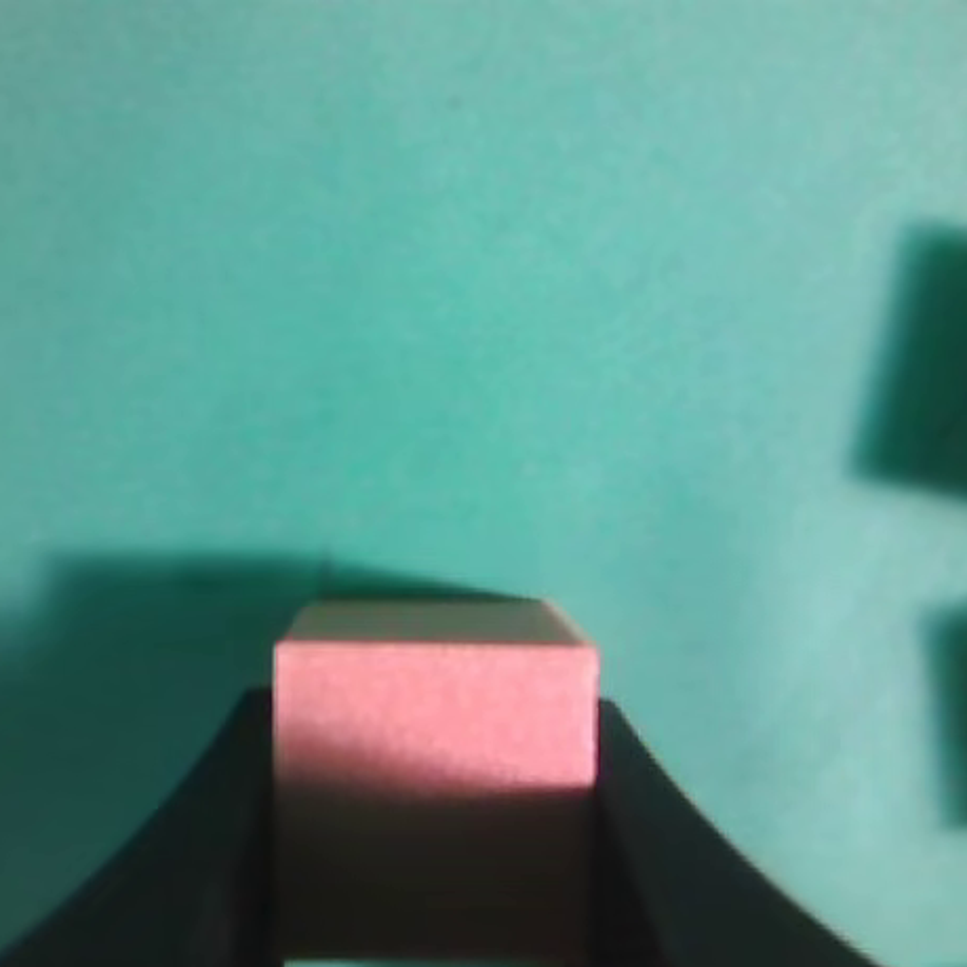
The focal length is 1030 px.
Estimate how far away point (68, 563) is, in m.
0.125
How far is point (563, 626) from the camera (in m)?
0.108
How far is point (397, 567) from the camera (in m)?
0.126
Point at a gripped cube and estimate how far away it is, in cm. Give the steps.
Pixel: (435, 721)
Opposite edges: (275, 776), (593, 781)
Apparent size = √((593 - 275)² + (781 - 776)²) = 318 px
Real size ≈ 3.0 cm
Depth = focal length × real size / apparent size = 1030 × 3.0 / 318 = 9.7 cm
